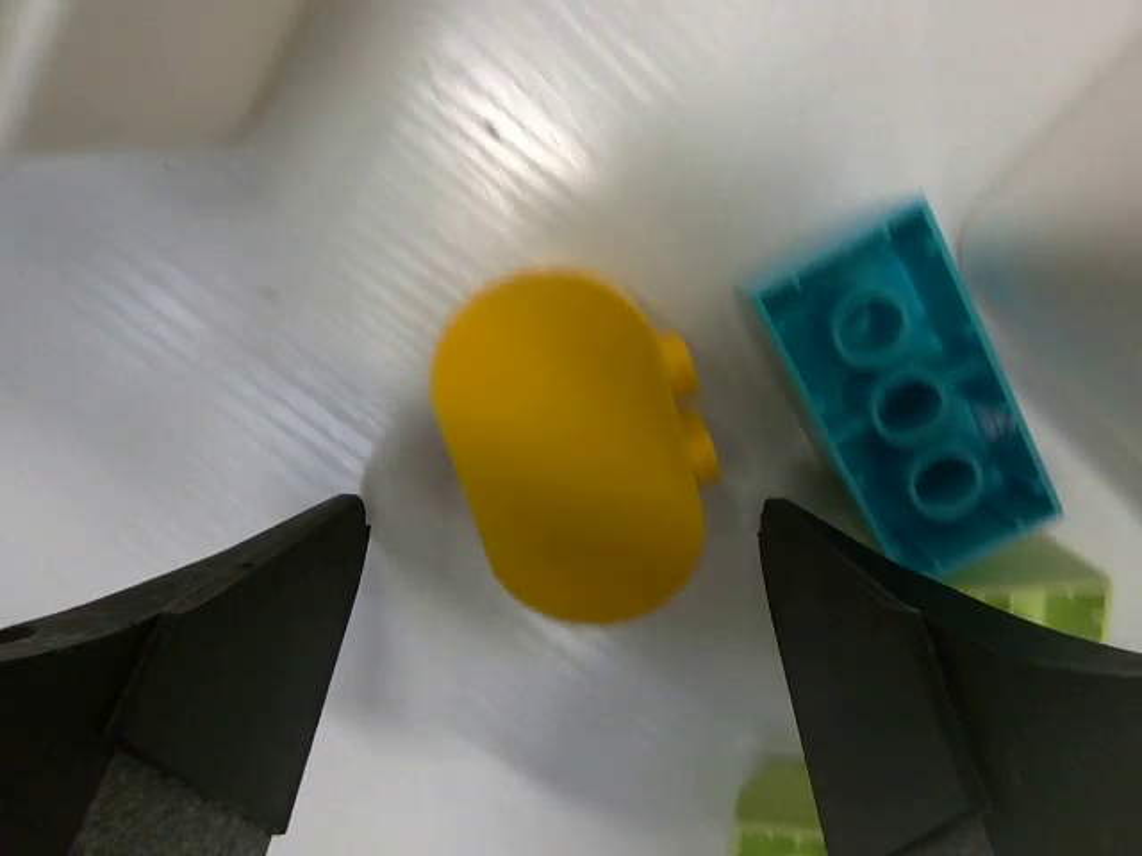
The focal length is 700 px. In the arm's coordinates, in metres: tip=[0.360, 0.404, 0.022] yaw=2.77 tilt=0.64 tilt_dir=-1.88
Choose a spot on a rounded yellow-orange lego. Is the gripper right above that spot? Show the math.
Rounded yellow-orange lego: at (568, 468)
Where the gripper would land: (559, 512)
Gap right in the picture: about 0.004 m
Gap up in the picture: about 0.019 m
Picture right, in the arm's axes = (cos(yaw), sin(yaw)) = (cos(2.77), sin(2.77)) = (-0.932, 0.363)
Picture up, in the arm's axes = (-sin(yaw), cos(yaw)) = (-0.363, -0.932)
Move = gap right * picture right + gap up * picture up = 0.004 * (-0.932, 0.363) + 0.019 * (-0.363, -0.932) = (-0.011, -0.016) m
Goal = tip + move = (0.360, 0.404) + (-0.011, -0.016) = (0.349, 0.388) m
Length of the move = sqrt((-0.011)^2 + (-0.016)^2) = 0.019 m
Lined up (within 0.02 m)? 0.019 < 0.02, so yes
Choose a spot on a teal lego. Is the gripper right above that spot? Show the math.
Teal lego: at (902, 419)
Where the gripper would land: (559, 512)
Gap right in the picture: about 0.063 m
Gap up in the picture: about 0.026 m
Picture right, in the arm's axes = (cos(yaw), sin(yaw)) = (cos(2.77), sin(2.77)) = (-0.932, 0.363)
Picture up, in the arm's axes = (-sin(yaw), cos(yaw)) = (-0.363, -0.932)
Move = gap right * picture right + gap up * picture up = 0.063 * (-0.932, 0.363) + 0.026 * (-0.363, -0.932) = (-0.068, -0.001) m
Goal = tip + move = (0.360, 0.404) + (-0.068, -0.001) = (0.292, 0.403) m
Length of the move = sqrt((-0.068)^2 + (-0.001)^2) = 0.068 m
Lined up (within 0.02 m)? 0.068 >= 0.02, so no
